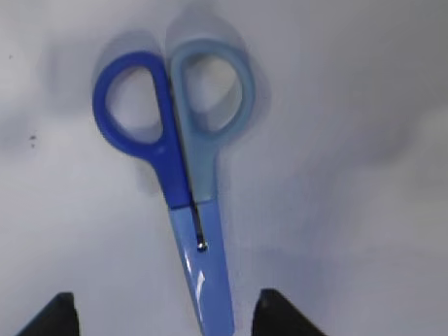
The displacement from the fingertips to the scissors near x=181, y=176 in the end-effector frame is 0.7 centimeters right, 1.4 centimeters up and 5.5 centimeters forward.
